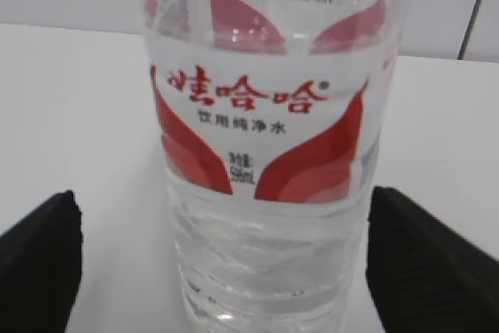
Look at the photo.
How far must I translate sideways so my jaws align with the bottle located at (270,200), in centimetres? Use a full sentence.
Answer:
Measured left/right from the fingertips, the bottle located at (270,200) sits 1.3 cm to the right.
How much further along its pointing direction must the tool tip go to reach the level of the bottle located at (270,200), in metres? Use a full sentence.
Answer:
In the pointing direction, the distance still to close between the jaws and the bottle located at (270,200) is 0.009 m.
